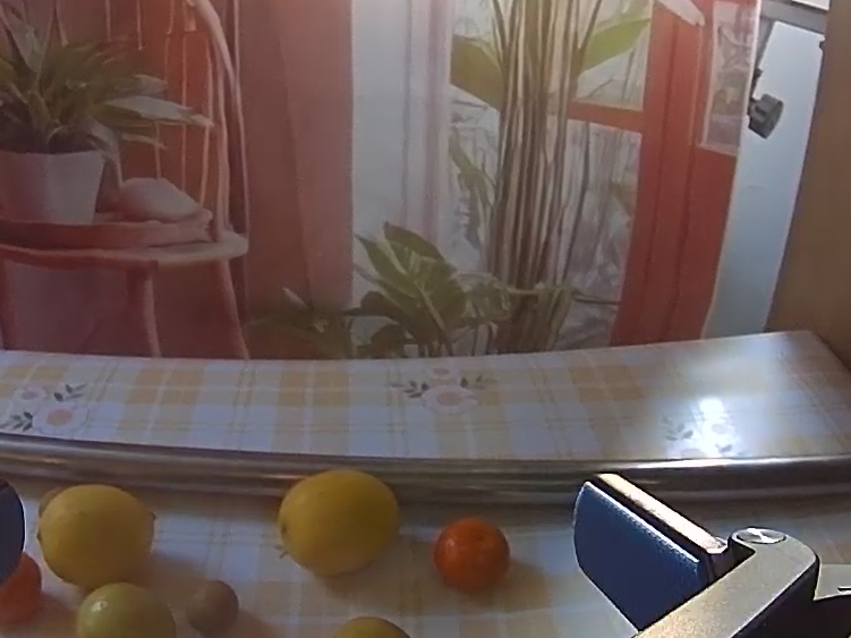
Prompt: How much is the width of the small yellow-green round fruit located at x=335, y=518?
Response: I'd estimate 6.2 cm.

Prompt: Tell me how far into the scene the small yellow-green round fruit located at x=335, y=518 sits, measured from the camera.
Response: Maybe 41.7 cm.

